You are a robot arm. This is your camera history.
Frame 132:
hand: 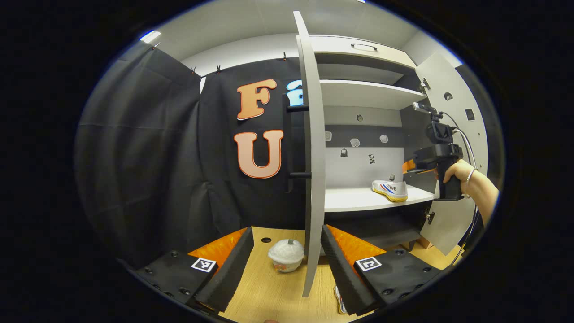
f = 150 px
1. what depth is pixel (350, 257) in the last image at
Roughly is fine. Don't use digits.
Eight centimetres.
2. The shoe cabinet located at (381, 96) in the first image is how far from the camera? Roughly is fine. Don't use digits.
Forty-five centimetres.
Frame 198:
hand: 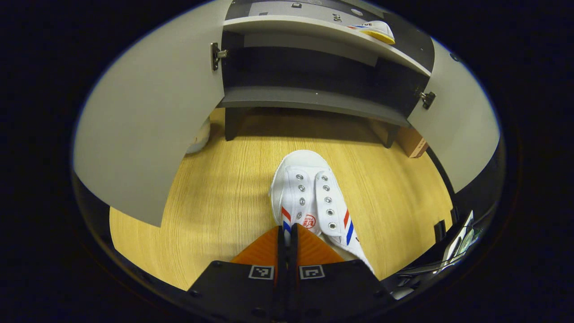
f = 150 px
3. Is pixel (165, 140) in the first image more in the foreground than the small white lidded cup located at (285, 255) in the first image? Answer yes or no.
No.
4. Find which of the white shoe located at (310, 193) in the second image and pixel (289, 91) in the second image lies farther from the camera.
Pixel (289, 91) in the second image.
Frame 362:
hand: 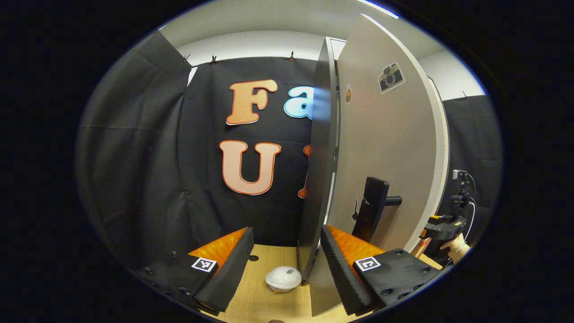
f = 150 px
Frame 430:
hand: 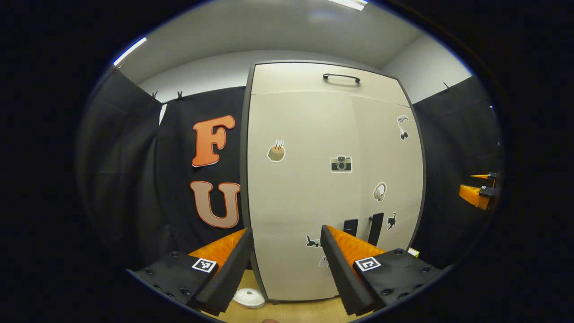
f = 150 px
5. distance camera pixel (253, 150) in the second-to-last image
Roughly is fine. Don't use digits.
Seventy-three centimetres.
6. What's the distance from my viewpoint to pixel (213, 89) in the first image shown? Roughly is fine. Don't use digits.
Eighty-nine centimetres.
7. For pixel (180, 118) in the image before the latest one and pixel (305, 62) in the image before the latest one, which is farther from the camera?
Pixel (305, 62) in the image before the latest one.
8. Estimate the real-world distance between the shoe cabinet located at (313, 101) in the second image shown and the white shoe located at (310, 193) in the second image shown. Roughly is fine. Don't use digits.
Nineteen centimetres.
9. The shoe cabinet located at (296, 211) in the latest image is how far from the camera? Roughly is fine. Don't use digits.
Twenty-nine centimetres.
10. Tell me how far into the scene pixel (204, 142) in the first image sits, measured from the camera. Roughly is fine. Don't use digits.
Eighty-eight centimetres.
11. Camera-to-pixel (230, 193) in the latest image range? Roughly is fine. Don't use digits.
Seventy-one centimetres.
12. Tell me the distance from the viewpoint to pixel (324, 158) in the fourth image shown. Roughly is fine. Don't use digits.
Thirty-one centimetres.
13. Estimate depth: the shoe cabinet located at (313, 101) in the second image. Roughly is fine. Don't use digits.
Twenty-four centimetres.
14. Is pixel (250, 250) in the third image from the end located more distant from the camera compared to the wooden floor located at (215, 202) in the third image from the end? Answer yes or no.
No.
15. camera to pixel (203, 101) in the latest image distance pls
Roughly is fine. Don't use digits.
Eighty-two centimetres.
